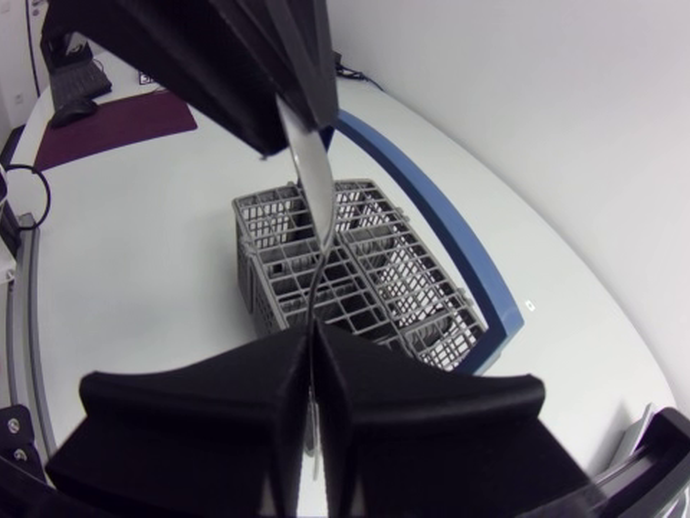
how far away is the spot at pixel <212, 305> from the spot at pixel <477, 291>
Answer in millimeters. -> 280 millimeters
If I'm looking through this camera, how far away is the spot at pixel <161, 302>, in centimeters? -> 31.5 centimeters
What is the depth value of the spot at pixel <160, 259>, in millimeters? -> 348 millimeters
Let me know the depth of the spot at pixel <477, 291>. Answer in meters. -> 0.144 meters
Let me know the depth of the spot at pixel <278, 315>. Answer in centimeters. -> 21.2 centimeters
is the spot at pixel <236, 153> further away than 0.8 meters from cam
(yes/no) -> no
